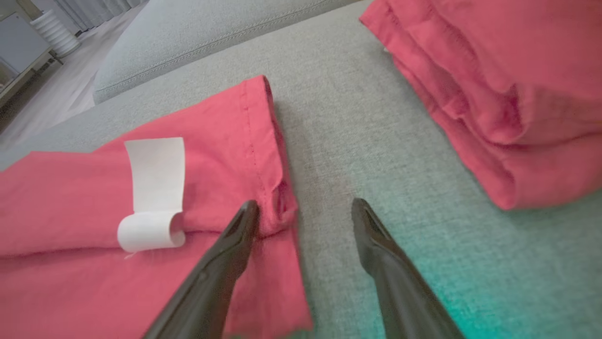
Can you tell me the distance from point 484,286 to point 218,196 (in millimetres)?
112

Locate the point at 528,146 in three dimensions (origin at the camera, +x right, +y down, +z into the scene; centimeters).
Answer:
(8.1, -1.5, 8.0)

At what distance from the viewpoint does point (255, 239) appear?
0.100m

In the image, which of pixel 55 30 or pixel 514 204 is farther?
pixel 55 30

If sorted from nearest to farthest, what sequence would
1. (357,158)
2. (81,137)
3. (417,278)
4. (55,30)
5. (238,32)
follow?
(417,278)
(357,158)
(81,137)
(238,32)
(55,30)

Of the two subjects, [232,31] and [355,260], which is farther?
[232,31]

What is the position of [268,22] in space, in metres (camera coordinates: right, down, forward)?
(-0.053, -0.266, 0.367)

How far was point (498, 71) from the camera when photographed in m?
0.079

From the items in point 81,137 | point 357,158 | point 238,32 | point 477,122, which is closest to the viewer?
point 477,122

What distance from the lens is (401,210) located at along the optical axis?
0.314 feet

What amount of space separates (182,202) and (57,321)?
7.8 cm

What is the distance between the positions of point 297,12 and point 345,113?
1.080 ft

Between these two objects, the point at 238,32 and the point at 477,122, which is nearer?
the point at 477,122

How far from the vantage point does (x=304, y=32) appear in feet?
0.717

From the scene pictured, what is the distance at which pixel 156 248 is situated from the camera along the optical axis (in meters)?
0.103

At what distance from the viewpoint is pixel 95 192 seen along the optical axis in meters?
0.129

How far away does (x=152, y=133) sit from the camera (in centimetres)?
14.5

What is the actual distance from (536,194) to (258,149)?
0.364 feet

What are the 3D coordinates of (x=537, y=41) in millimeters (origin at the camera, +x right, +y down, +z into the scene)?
(86, -53, 79)

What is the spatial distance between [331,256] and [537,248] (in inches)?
2.86

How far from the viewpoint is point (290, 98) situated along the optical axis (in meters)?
0.153

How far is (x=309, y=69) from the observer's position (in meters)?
0.168

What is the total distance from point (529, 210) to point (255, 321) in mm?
111
